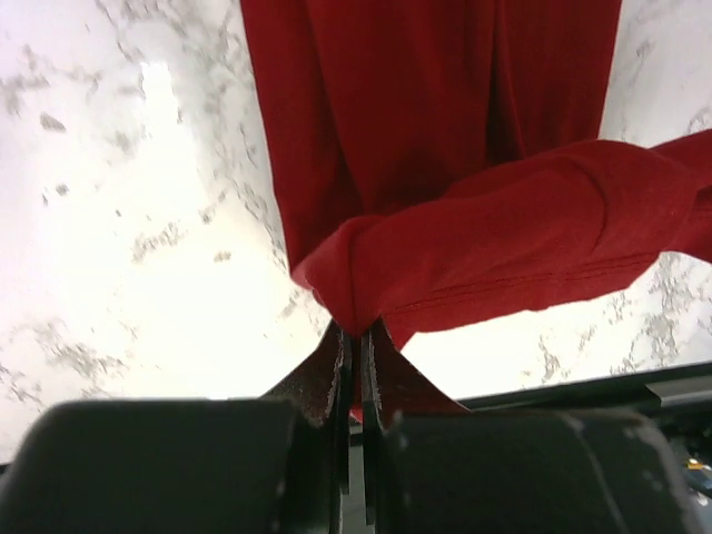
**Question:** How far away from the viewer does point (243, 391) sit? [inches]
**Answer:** 11.9 in from the camera.

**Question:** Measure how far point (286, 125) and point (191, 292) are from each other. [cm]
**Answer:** About 11.5 cm.

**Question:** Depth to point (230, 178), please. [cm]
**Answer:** I'd estimate 23.8 cm.

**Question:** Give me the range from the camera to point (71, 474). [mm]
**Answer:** Around 31 mm.

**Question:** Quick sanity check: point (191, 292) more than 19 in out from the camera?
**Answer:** No.

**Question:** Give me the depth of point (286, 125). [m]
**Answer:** Maybe 0.224 m.

